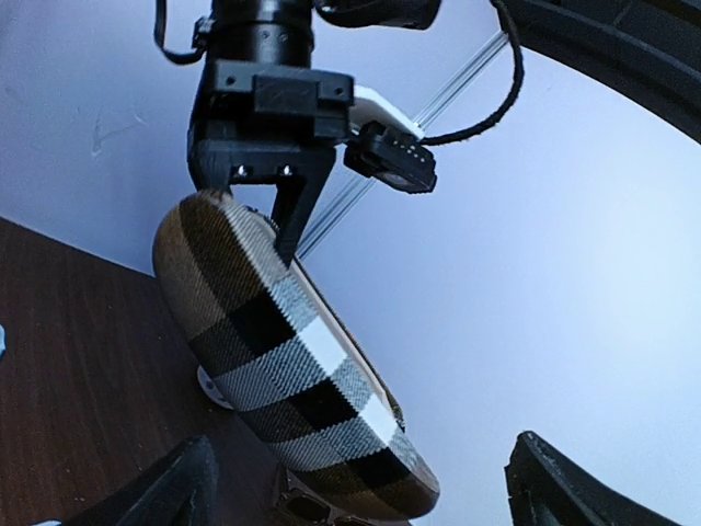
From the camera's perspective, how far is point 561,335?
1.882ft

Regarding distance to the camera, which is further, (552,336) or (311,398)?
(552,336)

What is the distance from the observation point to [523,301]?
62.4 centimetres

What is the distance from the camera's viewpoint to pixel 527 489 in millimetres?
80

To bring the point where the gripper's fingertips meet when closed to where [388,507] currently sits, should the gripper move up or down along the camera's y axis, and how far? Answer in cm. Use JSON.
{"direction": "down", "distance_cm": 3.7}

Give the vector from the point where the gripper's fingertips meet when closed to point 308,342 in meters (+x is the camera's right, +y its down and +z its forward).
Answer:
(-0.016, -0.031, 0.015)

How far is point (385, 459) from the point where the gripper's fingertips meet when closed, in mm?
23

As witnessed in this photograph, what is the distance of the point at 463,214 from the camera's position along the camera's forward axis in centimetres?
73.2

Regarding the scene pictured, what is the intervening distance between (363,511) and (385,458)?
3.4cm

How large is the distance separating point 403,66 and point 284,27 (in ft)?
2.121

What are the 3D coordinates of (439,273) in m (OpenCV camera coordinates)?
(0.164, 0.025, 0.714)

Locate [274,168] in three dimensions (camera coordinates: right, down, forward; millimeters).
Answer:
(-36, -41, 159)

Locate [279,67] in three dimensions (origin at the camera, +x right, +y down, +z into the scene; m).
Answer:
(-0.030, -0.077, 0.132)

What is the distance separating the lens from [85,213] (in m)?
0.487

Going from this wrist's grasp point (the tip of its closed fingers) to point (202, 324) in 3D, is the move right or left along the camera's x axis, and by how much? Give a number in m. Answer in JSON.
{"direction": "left", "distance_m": 0.052}

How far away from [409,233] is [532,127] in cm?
36.9

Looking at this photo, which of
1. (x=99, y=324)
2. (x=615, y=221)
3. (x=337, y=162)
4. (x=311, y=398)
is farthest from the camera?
(x=337, y=162)

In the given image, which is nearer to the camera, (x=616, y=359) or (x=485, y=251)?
(x=616, y=359)

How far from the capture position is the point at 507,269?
0.657 meters

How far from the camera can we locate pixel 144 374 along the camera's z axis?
1.311ft

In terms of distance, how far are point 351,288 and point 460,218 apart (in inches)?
10.70

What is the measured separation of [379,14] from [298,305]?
162 millimetres

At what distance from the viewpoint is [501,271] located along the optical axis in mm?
661

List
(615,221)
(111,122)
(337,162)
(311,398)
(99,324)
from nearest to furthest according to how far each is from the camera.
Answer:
1. (311,398)
2. (99,324)
3. (111,122)
4. (615,221)
5. (337,162)

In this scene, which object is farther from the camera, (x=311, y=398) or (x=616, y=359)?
(x=616, y=359)

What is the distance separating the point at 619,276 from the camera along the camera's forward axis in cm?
55.4

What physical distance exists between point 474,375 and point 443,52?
68.8 centimetres
